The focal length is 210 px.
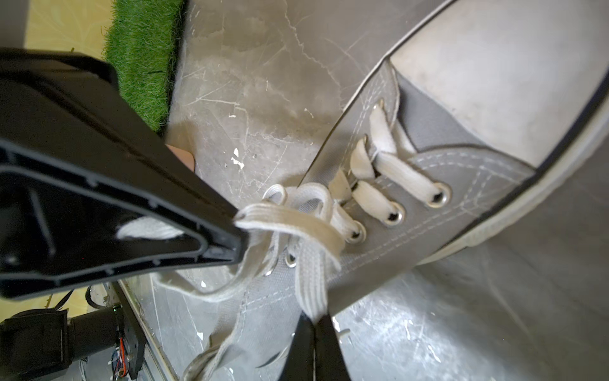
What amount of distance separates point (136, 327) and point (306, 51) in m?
0.455

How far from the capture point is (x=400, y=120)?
9.1 cm

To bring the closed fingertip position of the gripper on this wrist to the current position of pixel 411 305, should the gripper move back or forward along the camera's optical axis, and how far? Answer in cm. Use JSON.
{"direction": "forward", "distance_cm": 2.6}

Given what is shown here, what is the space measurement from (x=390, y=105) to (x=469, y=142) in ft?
0.107

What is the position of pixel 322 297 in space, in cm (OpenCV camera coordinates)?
(0.4, 3.8, 8.3)

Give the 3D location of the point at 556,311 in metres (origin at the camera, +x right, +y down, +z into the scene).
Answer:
(0.103, 0.047, 0.089)

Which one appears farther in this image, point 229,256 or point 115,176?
point 229,256

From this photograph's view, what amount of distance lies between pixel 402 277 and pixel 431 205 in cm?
6.2

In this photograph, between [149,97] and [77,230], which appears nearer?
[77,230]

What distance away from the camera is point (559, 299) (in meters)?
0.089

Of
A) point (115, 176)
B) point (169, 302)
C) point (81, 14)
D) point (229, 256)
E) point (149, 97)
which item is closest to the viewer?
point (115, 176)

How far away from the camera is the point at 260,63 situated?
0.208 meters

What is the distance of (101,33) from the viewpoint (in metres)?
0.482

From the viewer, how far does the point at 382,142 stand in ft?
0.295

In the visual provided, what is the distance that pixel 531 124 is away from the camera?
2.63 inches

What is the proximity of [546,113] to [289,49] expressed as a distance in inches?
6.96

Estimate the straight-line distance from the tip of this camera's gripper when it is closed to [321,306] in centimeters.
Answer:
1.5

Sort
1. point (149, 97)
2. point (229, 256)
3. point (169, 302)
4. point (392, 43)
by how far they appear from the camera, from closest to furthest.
1. point (229, 256)
2. point (392, 43)
3. point (169, 302)
4. point (149, 97)

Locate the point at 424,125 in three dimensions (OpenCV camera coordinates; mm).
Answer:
(44, -24, 83)

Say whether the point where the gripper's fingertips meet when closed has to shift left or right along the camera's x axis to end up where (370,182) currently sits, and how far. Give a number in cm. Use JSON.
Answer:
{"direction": "right", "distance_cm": 2.5}

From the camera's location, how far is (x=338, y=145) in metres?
0.121

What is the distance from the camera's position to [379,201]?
3.38 inches

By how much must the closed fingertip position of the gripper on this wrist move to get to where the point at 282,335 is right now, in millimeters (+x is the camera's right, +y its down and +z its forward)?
(-15, 18, 14)

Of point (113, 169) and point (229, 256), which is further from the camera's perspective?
point (229, 256)

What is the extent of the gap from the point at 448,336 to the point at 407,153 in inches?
3.68

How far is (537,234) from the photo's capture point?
3.68 inches

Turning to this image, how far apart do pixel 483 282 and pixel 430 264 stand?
23mm
